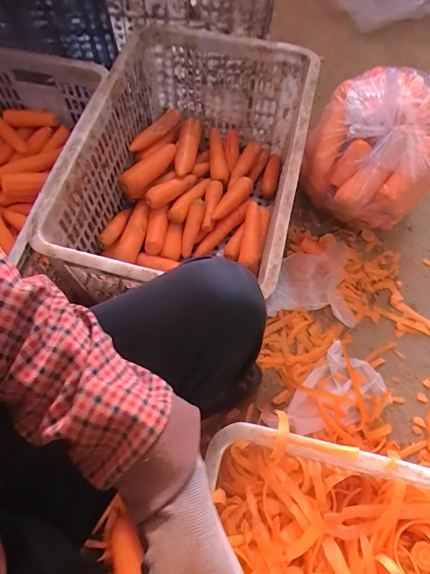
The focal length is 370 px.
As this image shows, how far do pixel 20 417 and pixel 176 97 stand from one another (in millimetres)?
719

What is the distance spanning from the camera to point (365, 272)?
0.791m

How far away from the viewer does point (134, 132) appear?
2.418 feet

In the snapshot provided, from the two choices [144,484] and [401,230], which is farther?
[401,230]

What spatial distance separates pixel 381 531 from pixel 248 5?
849mm

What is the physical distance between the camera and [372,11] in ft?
3.507

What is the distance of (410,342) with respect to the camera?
2.434 ft

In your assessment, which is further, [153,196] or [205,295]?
[153,196]

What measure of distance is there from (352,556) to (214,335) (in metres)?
0.344

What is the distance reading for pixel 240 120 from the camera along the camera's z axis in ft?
2.682

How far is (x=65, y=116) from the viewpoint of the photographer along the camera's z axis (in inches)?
30.40

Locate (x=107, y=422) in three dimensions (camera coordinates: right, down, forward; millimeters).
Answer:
(-73, 92, 253)

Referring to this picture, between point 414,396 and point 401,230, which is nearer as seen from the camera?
point 414,396

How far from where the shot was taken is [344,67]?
1087 mm

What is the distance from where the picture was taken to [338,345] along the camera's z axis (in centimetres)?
73.0

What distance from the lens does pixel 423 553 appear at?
45.0 cm

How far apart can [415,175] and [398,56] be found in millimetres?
751

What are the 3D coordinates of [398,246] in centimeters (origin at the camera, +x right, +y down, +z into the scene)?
(40.7, -9.0, 82.2)

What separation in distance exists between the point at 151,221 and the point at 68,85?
0.287 m

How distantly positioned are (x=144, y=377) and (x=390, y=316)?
619mm

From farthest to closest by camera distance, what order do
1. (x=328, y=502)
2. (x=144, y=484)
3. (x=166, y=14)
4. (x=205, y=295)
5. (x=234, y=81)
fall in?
1. (x=234, y=81)
2. (x=166, y=14)
3. (x=328, y=502)
4. (x=205, y=295)
5. (x=144, y=484)

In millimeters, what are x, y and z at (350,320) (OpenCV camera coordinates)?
(273, 67, 747)

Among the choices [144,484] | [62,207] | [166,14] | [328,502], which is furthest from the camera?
[166,14]
